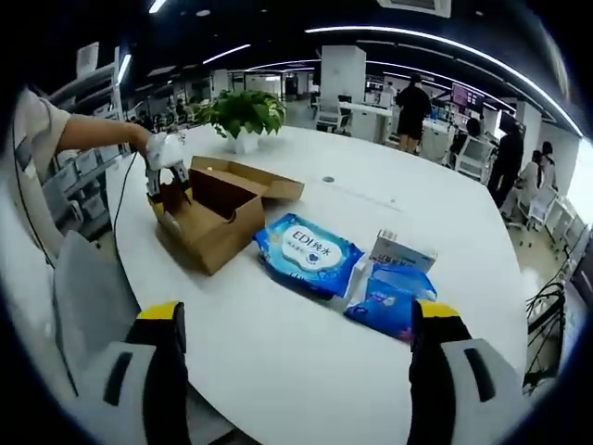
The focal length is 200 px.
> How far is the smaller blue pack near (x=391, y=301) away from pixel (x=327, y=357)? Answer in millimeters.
114
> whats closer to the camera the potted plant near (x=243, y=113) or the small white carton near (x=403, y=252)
small white carton
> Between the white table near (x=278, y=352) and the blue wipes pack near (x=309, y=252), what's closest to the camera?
white table
